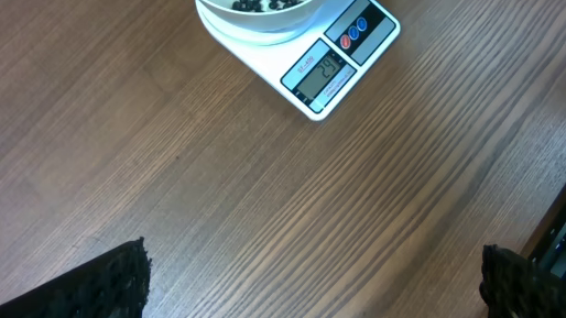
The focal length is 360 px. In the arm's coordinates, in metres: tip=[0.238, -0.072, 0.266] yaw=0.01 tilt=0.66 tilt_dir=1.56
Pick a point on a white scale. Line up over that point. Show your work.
White scale: at (313, 58)
Going straight down, the gripper lands at: (317, 224)
Offset right in the image ≈ -0.006 m
Offset up in the image ≈ 0.174 m
Image right, in the arm's axes = (cos(yaw), sin(yaw)) = (cos(0.01), sin(0.01)) = (1.000, 0.010)
Image up, in the arm's axes = (-sin(yaw), cos(yaw)) = (-0.010, 1.000)
Move = offset right × image right + offset up × image up = -0.006 × (1.000, 0.010) + 0.174 × (-0.010, 1.000) = (-0.008, 0.174) m
Target = tip + move = (0.238, -0.072) + (-0.008, 0.174) = (0.230, 0.102) m
Distance to move = √((-0.008)² + 0.174²) = 0.174 m
Lined up already (within 0.02 m)? 0.174 ≥ 0.02, so no
